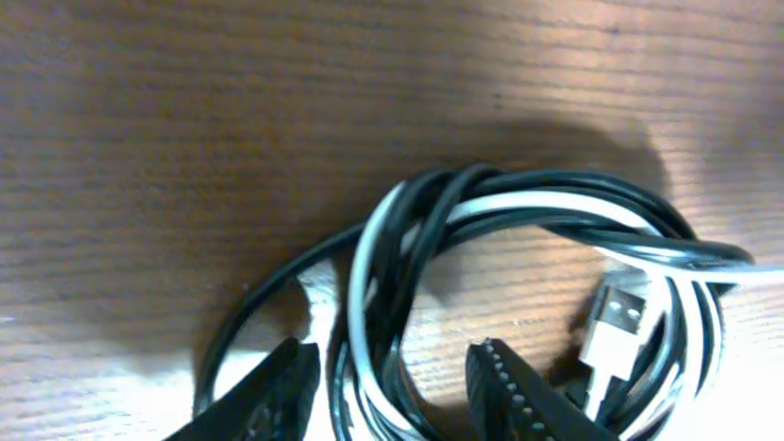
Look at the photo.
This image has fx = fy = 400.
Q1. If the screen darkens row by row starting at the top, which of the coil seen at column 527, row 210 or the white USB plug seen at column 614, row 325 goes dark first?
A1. The coil.

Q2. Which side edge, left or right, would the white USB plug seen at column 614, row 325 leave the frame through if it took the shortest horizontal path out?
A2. Right.

